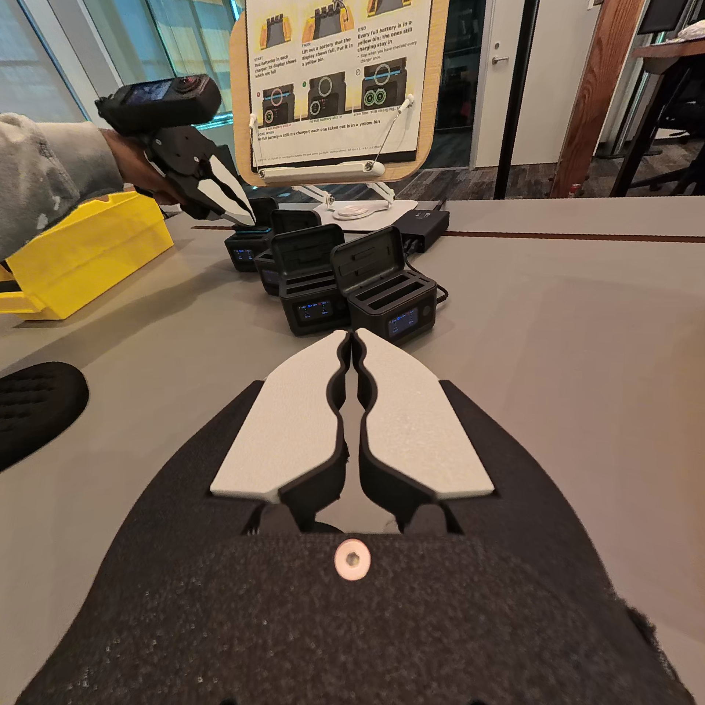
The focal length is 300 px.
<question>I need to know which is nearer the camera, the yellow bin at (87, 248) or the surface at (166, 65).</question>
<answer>the yellow bin at (87, 248)</answer>
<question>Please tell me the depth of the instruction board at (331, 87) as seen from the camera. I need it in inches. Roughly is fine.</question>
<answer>The instruction board at (331, 87) sits about 16in away.</answer>
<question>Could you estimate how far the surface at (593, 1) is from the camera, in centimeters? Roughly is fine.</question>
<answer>Looks like 162cm.</answer>
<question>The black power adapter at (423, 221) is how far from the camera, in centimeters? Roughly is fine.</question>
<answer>It's about 44cm away.</answer>
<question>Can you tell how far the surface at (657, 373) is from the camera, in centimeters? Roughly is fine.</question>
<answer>It's roughly 22cm from the lens.</answer>
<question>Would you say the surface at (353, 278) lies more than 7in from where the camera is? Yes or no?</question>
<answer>yes</answer>
